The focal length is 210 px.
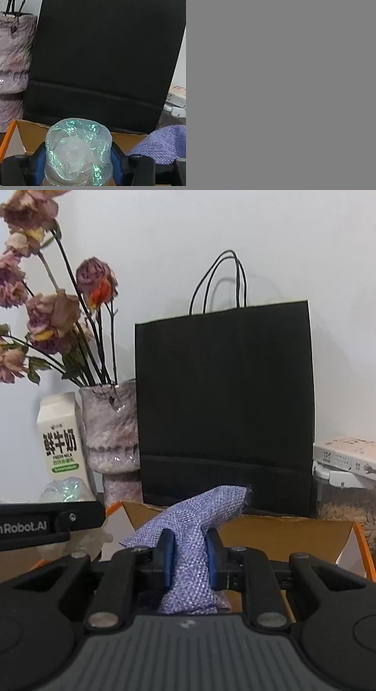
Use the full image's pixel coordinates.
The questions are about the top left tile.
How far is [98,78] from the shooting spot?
369 mm

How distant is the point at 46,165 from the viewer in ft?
0.407

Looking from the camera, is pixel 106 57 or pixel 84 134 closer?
pixel 84 134

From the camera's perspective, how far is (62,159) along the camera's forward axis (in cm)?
12.7

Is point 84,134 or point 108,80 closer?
point 84,134

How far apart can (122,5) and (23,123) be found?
0.859 feet

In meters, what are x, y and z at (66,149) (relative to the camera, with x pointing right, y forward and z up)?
(-0.017, 0.133, -0.037)

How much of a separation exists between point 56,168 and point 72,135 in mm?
28

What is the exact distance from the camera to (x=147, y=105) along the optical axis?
382 millimetres

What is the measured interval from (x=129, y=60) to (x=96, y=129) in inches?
9.14

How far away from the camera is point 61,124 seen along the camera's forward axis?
0.496ft

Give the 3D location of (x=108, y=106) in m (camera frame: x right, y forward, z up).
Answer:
(0.029, 0.384, -0.024)

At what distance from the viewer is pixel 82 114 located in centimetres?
38.9

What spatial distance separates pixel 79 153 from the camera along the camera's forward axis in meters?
0.131

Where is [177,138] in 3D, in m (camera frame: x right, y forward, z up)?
(0.087, 0.197, -0.046)

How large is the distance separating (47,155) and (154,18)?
0.296 m

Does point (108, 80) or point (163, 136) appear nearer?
point (163, 136)

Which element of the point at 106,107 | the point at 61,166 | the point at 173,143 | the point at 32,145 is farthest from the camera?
the point at 106,107

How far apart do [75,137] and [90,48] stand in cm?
23.6

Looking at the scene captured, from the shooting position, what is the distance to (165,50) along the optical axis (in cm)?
34.6

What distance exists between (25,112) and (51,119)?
0.173ft

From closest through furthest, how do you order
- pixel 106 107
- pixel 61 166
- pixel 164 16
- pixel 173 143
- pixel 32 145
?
pixel 61 166, pixel 173 143, pixel 164 16, pixel 32 145, pixel 106 107

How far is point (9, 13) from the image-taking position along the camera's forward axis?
0.318 meters
